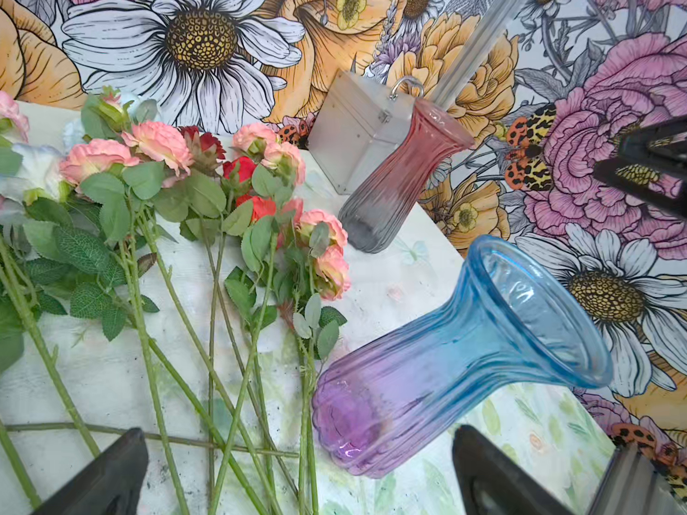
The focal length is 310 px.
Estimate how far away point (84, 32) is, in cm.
39.8
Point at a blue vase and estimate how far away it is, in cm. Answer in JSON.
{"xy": [446, 356], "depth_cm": 20.8}
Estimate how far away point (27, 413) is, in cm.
22.4
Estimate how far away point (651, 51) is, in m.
0.50
